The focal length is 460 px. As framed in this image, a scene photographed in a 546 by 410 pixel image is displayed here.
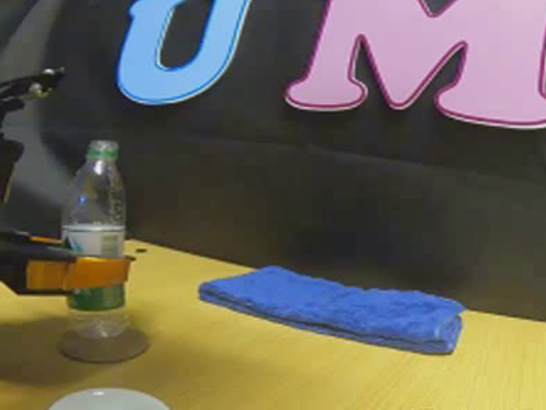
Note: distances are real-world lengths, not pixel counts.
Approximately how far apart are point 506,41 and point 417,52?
0.12 m

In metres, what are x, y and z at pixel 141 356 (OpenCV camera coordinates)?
(-0.144, 0.156, 0.408)

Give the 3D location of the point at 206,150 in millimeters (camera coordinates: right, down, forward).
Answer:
(-125, -108, 794)

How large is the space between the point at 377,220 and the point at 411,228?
5.4cm

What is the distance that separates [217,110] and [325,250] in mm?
338

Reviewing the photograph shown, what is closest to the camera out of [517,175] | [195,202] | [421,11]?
[517,175]

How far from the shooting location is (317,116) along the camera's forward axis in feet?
2.17

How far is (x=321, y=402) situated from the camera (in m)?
0.34

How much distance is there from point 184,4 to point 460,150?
0.64 m

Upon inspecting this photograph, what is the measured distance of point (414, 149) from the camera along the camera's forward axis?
0.59 metres

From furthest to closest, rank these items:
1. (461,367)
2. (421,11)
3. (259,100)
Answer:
(259,100), (421,11), (461,367)

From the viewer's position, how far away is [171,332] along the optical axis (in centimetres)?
47.4

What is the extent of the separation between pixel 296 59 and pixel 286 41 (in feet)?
0.15

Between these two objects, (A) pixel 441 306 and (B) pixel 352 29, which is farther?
(B) pixel 352 29

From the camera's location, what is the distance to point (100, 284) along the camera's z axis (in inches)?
16.11

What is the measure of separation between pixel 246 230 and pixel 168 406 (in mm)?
469

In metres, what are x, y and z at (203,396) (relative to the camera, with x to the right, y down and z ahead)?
(-0.071, 0.171, 0.339)

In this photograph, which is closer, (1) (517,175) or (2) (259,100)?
(1) (517,175)

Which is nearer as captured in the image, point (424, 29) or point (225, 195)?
point (424, 29)

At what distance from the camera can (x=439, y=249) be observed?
1.931 ft

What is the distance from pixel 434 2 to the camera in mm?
567

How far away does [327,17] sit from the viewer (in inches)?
25.68

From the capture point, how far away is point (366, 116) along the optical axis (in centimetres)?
62.0
